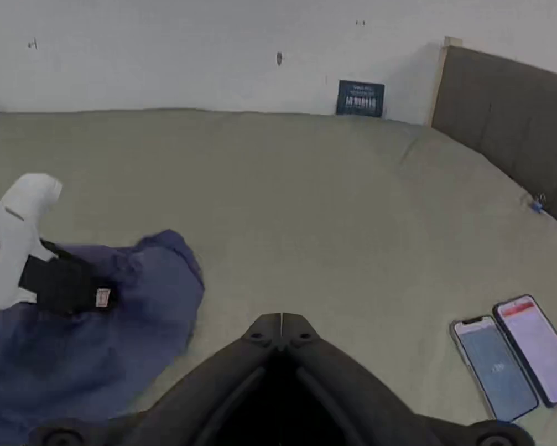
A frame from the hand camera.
(1) camera to the spot at (55, 108) distance pls
Solution: Roughly 98.5 centimetres.
(2) Say whether the spot at (166, 317) sits closer to the lens than the spot at (236, 161) does. Reply YES or NO.
Solution: YES.
(3) Would you say the spot at (235, 122) or the spot at (468, 409) is farther from the camera?
Solution: The spot at (235, 122).
